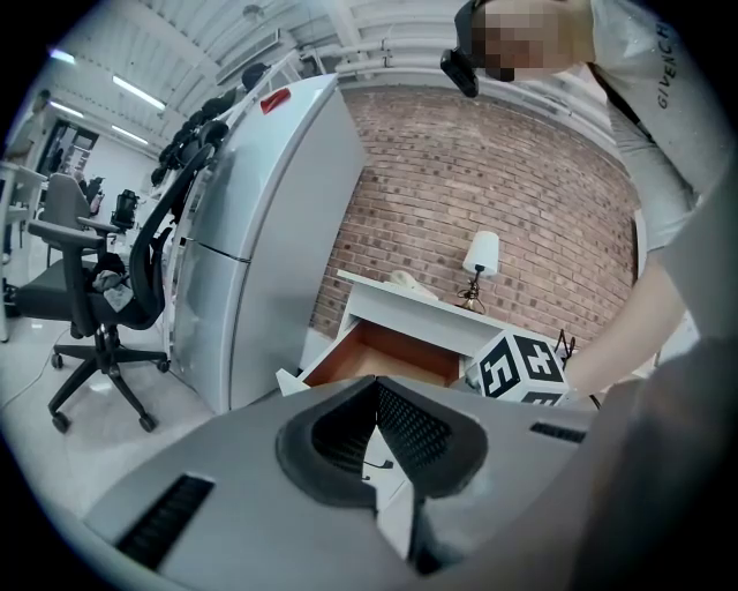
Input: The surface at (x=300, y=146) or the surface at (x=293, y=297): which one is nearer the camera? Reply in plain English.
Output: Closer: the surface at (x=300, y=146)
Input: Compared with the surface at (x=337, y=287), is the surface at (x=273, y=215) farther from the camera? Reply YES or NO.
Output: NO
Input: The surface at (x=216, y=275) is how far from the camera? Reply in plain English.
Output: Estimated at 46.8 centimeters.
